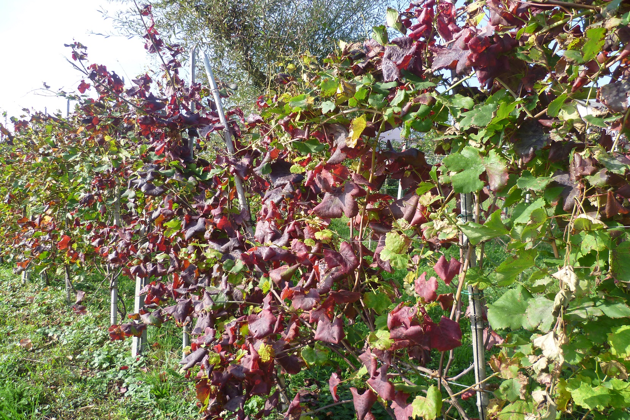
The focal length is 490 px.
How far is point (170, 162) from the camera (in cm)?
272.2
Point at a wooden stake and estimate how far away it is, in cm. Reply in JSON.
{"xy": [475, 313], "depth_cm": 177.7}
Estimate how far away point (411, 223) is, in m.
1.695
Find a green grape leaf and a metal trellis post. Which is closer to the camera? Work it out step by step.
Green grape leaf: at (484, 229), depth: about 139.6 cm
Metal trellis post: at (228, 146), depth: about 246.4 cm
Comparison: 139.6 < 246.4
Closer: green grape leaf
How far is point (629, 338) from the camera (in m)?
1.306
